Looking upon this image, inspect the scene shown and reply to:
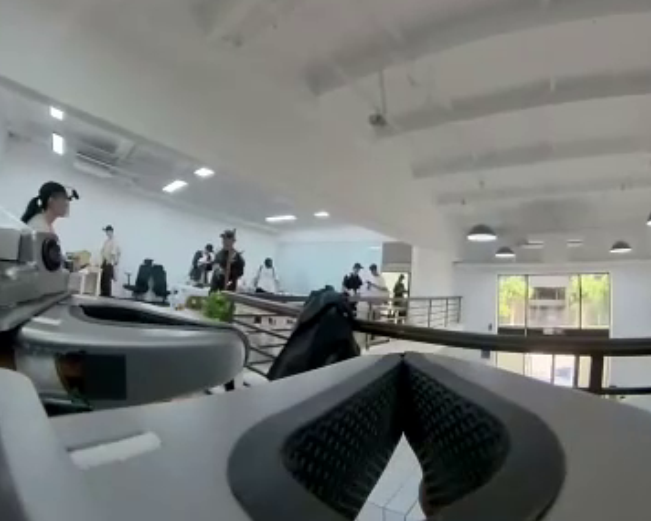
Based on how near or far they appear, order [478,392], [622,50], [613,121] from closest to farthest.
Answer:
[478,392]
[622,50]
[613,121]

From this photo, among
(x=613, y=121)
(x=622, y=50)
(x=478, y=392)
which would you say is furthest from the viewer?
(x=613, y=121)

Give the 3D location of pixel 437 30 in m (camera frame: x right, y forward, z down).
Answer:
(0.846, 1.704, -1.945)

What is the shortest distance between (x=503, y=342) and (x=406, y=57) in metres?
2.452

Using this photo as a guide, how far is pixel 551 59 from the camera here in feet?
5.131

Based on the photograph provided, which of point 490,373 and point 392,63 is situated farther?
point 392,63

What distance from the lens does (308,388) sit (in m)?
0.088

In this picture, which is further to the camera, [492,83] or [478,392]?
[492,83]

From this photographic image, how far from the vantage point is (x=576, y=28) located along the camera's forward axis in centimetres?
114.7

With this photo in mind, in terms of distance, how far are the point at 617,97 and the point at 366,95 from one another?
279.8 centimetres

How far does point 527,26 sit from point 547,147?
6.712 feet

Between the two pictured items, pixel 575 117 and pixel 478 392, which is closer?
pixel 478 392

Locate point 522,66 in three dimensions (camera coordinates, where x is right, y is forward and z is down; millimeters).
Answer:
(1808, 1789, -1858)

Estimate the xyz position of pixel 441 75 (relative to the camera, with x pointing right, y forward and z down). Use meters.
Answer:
(1.098, 2.235, -1.874)

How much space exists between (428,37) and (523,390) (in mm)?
2734

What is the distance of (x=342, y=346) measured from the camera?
4.713 feet

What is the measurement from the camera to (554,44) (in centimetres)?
139.9

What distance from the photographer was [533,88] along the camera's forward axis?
2.021 m

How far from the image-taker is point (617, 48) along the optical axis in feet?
3.578

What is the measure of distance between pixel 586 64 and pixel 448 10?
1.519 m

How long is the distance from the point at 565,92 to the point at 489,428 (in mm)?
3449

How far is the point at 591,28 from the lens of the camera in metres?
1.073

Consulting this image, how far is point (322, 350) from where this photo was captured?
1.424 meters
